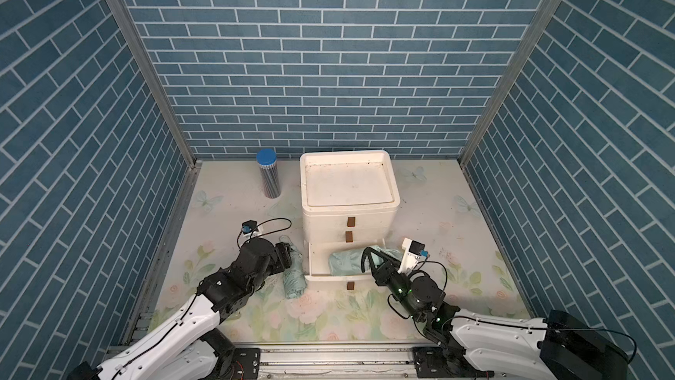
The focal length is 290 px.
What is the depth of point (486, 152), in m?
1.131
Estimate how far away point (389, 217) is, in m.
0.815
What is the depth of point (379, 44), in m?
0.892
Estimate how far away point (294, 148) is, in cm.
123.6
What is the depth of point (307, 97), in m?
1.037
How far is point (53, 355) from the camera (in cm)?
61.0
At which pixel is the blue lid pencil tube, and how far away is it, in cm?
(266, 158), 96.1 cm
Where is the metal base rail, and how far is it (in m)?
(280, 364), 0.767 m
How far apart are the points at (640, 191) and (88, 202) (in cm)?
123.3
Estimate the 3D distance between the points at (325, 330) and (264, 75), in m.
0.827
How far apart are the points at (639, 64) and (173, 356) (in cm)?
106.7
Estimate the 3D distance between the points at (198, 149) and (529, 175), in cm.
123.5
